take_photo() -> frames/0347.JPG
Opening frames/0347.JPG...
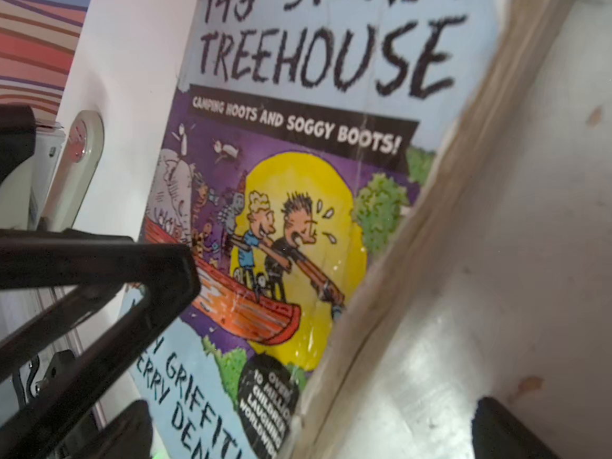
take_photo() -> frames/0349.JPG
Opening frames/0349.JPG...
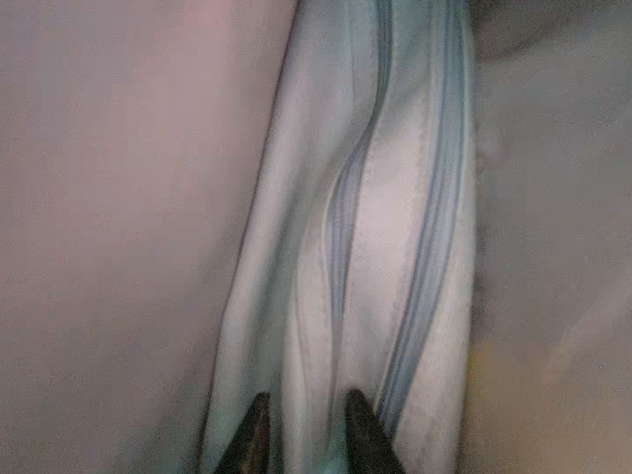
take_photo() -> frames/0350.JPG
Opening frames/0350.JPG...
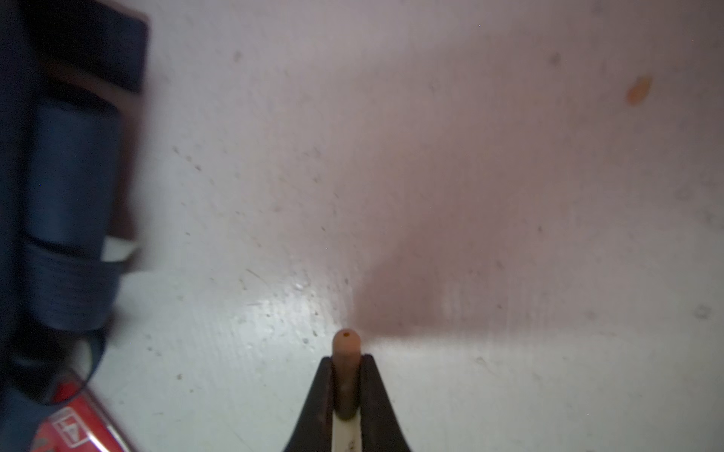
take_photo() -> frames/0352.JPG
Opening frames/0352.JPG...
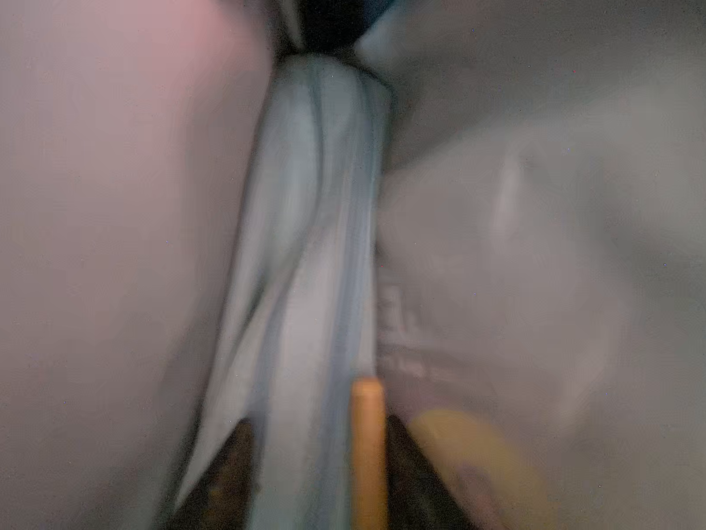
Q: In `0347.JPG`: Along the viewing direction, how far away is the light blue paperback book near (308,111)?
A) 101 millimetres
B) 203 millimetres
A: A
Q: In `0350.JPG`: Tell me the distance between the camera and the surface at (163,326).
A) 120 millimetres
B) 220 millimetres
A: A
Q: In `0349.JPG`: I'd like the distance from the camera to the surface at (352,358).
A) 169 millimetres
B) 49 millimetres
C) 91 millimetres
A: C
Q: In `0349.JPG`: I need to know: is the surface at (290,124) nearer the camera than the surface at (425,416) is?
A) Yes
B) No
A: B
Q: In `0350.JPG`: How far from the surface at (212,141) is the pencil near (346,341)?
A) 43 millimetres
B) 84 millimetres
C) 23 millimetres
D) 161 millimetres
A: B
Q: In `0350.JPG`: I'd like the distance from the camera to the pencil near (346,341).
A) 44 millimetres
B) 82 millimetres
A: B
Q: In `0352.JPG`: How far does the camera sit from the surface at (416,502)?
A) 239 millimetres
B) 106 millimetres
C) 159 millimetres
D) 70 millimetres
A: D
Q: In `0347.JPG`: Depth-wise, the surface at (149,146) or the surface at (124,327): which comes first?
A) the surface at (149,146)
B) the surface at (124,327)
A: B
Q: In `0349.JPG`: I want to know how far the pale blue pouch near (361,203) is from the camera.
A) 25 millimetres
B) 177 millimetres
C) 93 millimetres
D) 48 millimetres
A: C
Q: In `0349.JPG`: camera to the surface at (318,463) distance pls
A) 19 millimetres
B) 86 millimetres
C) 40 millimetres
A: B
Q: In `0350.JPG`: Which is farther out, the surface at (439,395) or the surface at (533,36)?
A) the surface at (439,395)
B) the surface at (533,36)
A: A
